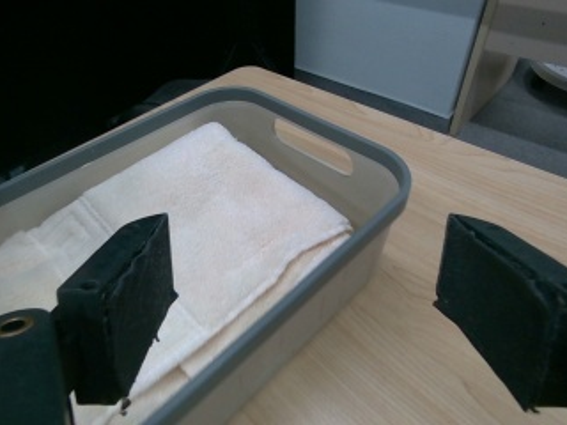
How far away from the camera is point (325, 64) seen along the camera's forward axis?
1524 millimetres

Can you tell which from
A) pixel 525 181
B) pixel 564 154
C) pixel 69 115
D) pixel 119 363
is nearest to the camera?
pixel 119 363

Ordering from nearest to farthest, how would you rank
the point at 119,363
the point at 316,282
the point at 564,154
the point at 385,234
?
1. the point at 119,363
2. the point at 316,282
3. the point at 385,234
4. the point at 564,154

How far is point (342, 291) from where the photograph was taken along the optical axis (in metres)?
0.24

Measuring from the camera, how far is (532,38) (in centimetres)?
111.1

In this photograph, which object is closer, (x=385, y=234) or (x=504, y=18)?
(x=385, y=234)

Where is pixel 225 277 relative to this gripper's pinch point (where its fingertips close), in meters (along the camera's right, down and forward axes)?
(-0.041, 0.033, 0.124)

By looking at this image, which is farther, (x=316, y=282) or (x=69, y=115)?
(x=69, y=115)

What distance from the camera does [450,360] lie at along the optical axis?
24.0 cm

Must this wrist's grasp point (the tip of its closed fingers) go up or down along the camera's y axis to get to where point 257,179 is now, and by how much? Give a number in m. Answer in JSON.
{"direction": "up", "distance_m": 0.030}

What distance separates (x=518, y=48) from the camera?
1145mm

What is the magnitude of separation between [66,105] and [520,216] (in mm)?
913

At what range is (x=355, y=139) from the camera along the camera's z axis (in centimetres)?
26.1

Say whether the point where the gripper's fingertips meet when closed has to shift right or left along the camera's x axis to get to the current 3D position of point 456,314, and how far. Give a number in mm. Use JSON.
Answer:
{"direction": "right", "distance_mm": 35}

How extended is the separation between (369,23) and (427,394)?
1352 millimetres

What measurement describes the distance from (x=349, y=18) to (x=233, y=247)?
133.8cm

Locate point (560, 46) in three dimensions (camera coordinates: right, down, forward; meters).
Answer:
(0.771, -0.461, 1.086)

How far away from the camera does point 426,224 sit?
1.062 feet

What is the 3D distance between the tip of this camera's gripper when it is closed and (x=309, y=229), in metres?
0.14

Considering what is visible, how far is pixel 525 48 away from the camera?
113.5 centimetres

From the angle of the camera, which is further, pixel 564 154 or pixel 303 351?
pixel 564 154

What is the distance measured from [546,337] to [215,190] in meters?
0.23

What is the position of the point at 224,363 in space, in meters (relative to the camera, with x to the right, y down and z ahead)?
(-0.024, 0.061, 0.153)

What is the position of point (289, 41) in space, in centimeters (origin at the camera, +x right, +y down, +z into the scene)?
(2.1, -60.6, 136.3)

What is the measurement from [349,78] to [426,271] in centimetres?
134.9

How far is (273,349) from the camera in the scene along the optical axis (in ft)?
0.66

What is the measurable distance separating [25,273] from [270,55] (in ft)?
4.10
